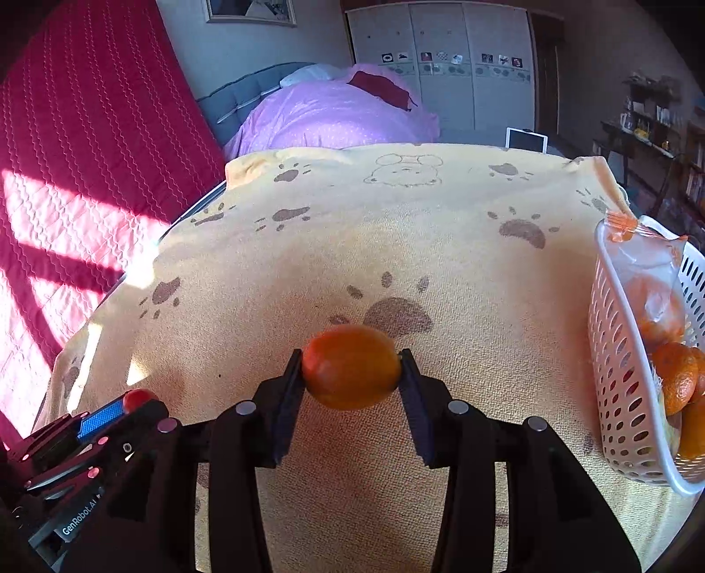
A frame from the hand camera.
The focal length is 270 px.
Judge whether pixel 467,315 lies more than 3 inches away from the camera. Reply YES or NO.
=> YES
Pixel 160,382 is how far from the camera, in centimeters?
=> Around 16.5 centimeters.
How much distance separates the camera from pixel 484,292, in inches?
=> Around 6.8 inches.
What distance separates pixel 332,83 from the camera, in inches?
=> Roughly 45.2 inches.
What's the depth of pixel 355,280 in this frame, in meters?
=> 0.203 meters from the camera.
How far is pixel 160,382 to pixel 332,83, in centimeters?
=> Roughly 153.2 centimeters in a straight line.
